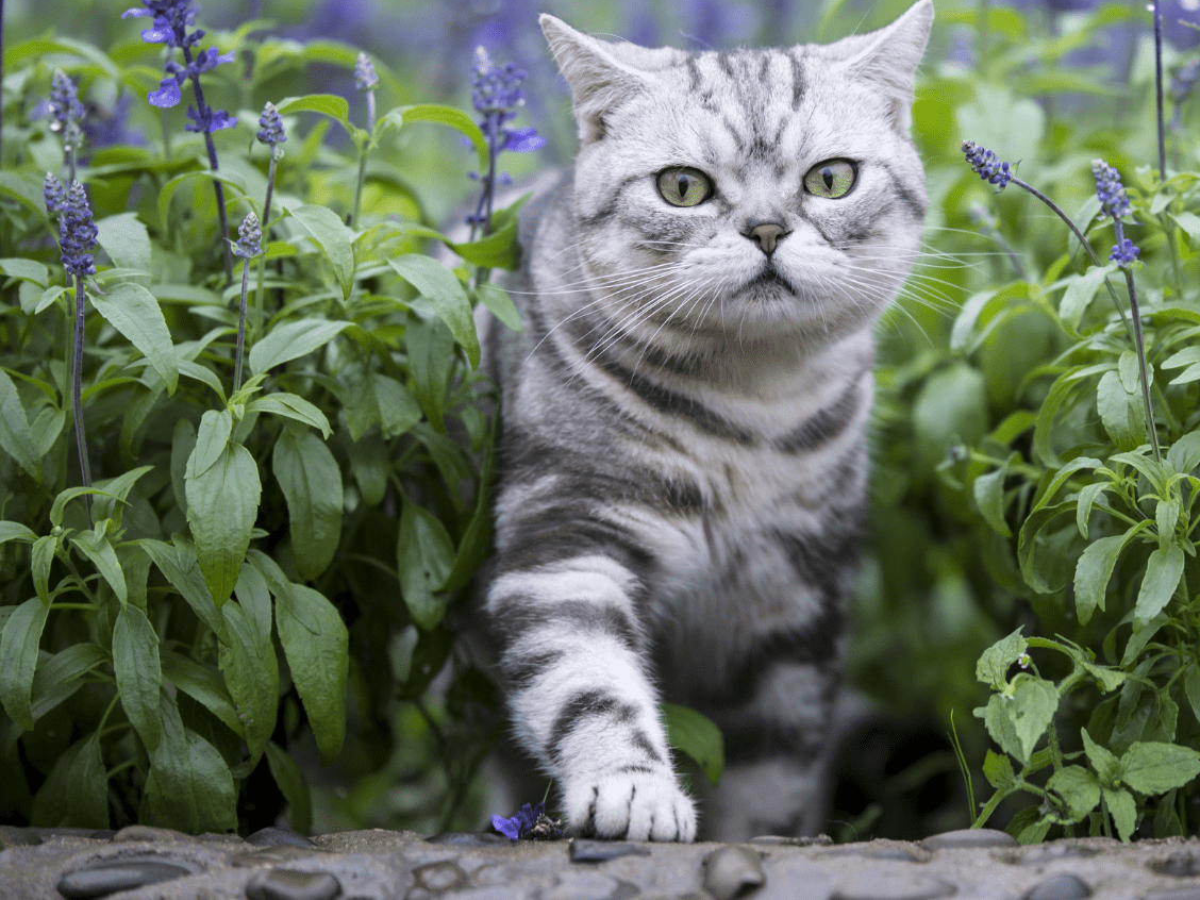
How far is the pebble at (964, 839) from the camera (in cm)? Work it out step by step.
Endpoints: (922, 841), (1014, 838)
Actual size ≈ 2.9 cm
Apparent size = √((1014 - 922)² + (841 - 838)²) = 92 px
Focal length ≈ 5590 px
Depth = focal length · actual size / apparent size = 5590 · 2.9 / 92 = 176.2 cm
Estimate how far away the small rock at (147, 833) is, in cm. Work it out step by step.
Endpoints: (113, 835), (190, 835)
Actual size ≈ 2.4 cm
Apparent size = 190 - 113 = 77 px
Depth = focal length · actual size / apparent size = 5590 · 2.4 / 77 = 174.2 cm
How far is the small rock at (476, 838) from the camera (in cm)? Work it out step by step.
Endpoints: (427, 841), (515, 840)
Actual size ≈ 2.8 cm
Apparent size = √((515 - 427)² + (841 - 840)²) = 88 px
Depth = focal length · actual size / apparent size = 5590 · 2.8 / 88 = 177.9 cm
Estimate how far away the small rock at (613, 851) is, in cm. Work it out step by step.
Endpoints: (567, 850), (648, 853)
Actual size ≈ 2.5 cm
Apparent size = √((648 - 567)² + (853 - 850)²) = 81 px
Depth = focal length · actual size / apparent size = 5590 · 2.5 / 81 = 172.5 cm
